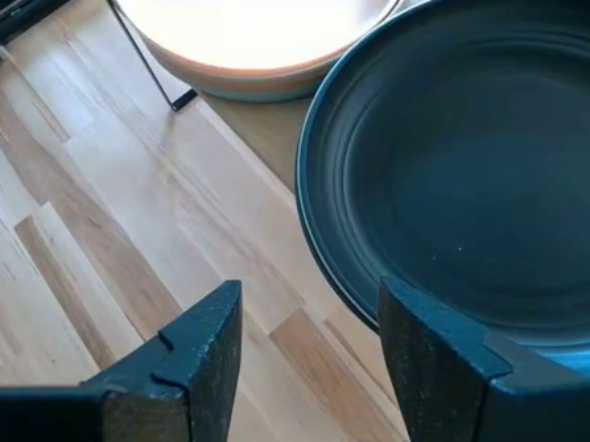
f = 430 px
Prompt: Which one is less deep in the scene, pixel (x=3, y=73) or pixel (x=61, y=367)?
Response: Pixel (x=61, y=367).

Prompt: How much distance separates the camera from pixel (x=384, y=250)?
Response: 20.1 centimetres.

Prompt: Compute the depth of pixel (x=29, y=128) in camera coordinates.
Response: 45.5 centimetres.

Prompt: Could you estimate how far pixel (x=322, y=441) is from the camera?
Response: 33.9 centimetres.

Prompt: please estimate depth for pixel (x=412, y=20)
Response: 22.8 centimetres.

